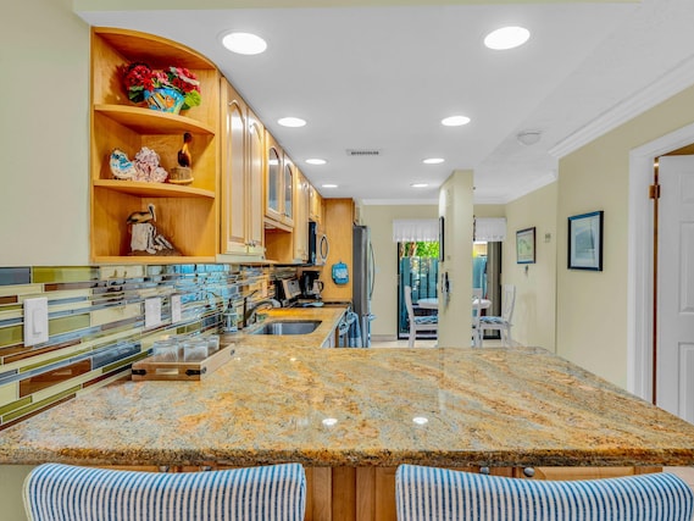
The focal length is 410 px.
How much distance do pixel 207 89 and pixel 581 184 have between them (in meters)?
2.89

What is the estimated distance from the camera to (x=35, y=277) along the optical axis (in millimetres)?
1049

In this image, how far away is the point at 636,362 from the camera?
255 centimetres

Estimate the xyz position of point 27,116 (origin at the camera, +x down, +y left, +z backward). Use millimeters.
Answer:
(-365, 809, -1042)

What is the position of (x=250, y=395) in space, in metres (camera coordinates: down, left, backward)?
(0.40, 0.28, -1.21)

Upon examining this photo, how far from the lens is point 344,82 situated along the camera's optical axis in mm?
1685

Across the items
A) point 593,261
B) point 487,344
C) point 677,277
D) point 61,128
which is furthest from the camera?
point 487,344

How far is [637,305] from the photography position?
8.32 feet

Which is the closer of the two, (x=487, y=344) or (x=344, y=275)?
(x=344, y=275)

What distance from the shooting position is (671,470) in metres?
2.54

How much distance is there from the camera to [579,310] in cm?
318

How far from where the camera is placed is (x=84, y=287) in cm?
122

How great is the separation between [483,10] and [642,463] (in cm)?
123

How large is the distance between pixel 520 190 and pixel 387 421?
5.41 meters

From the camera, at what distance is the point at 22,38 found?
1.03 meters

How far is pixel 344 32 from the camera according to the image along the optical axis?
1.32 meters

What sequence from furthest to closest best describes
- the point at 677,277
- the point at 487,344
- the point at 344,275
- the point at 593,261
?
the point at 487,344 > the point at 344,275 > the point at 593,261 > the point at 677,277

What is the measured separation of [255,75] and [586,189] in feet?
8.78

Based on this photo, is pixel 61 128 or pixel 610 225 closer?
pixel 61 128

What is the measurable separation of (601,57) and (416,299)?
4.83 meters

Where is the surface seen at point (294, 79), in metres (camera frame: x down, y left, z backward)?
(-0.74, 0.22, -1.68)

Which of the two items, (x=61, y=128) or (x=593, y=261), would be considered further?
(x=593, y=261)

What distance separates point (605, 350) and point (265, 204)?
2516 mm
